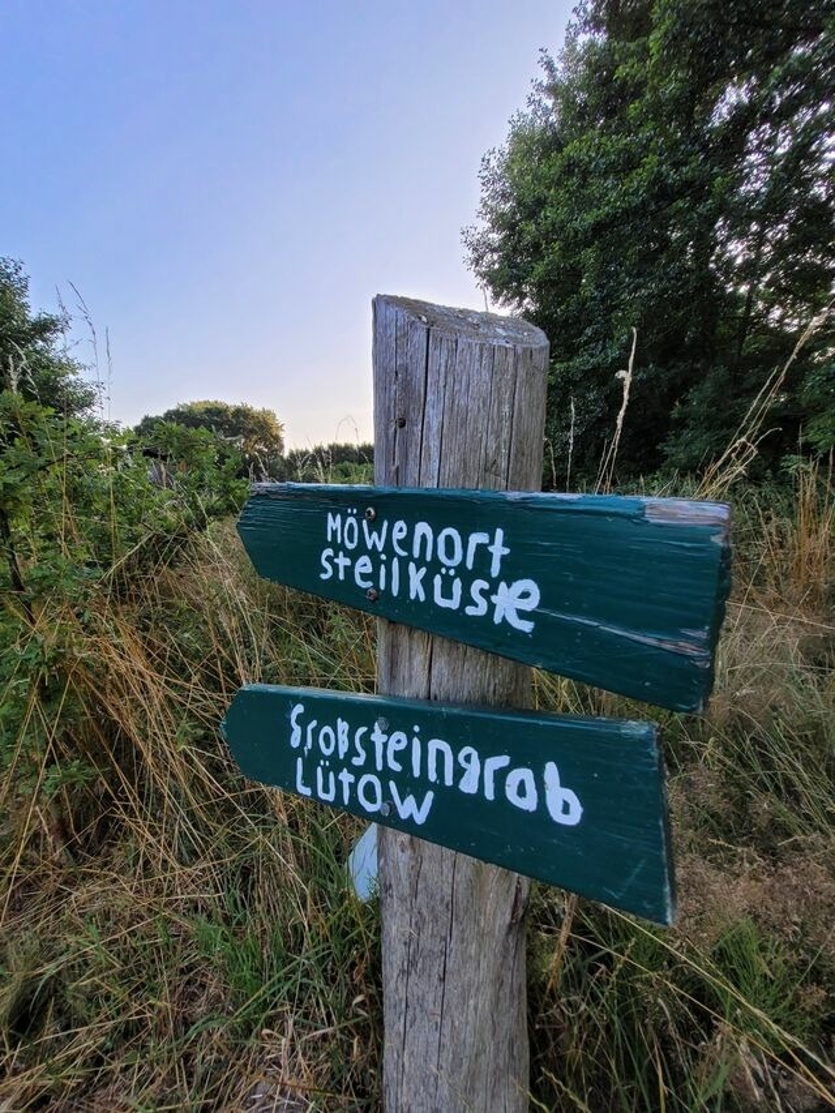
Q: Measure how far the lower green sign @ (478, 782) and the surface at (568, 604) are from each other. In centimeters, please. Roughly is fine.
A: 20
Q: Measure how far the green wooden sign @ (516, 574) and the surface at (538, 733) are from each other. In centimeters, please. Roughly is fine.
A: 15
Q: Measure how far the surface at (572, 850) and the surface at (330, 573) are from each other. In centimeters, please. Roughly is fine.
A: 38
Q: Check: the green wooden sign @ (516, 574) nearer than 40 cm to camera?
A: no
Q: Please determine whether the surface at (568, 604) is closer to the camera than the surface at (330, 573).
A: yes
